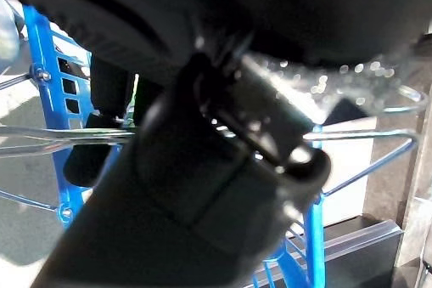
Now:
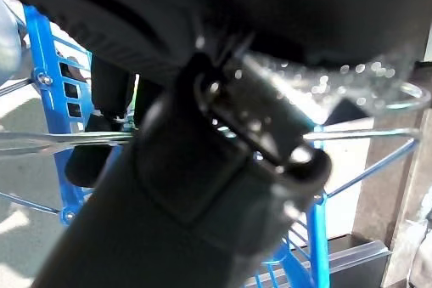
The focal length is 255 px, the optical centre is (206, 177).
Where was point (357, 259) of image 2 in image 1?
[368, 240]
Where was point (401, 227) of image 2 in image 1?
[413, 205]
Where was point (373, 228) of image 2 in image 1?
[384, 208]
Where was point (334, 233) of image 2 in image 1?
[344, 215]
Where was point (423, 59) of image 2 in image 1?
[428, 31]
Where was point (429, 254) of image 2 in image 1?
out of view
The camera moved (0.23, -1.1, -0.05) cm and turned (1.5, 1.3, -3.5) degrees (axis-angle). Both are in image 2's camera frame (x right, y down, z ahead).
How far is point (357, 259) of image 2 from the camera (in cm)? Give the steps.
In image 1: (368, 240)
Lens distortion: small
Without the rotation = (368, 240) rotated by (-1.5, -1.3, 3.5) degrees = (357, 256)
Disparity in y = 256 − 259 = -3 px, too small to triangulate
Depth ≈ 78.8 cm
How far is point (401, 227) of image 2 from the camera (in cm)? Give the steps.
In image 1: (413, 205)
Lens distortion: small
Without the rotation = (413, 205) rotated by (-1.5, -1.3, 3.5) degrees = (402, 223)
Disparity in y = 223 − 227 = -4 px, too small to triangulate
Depth ≈ 83.7 cm
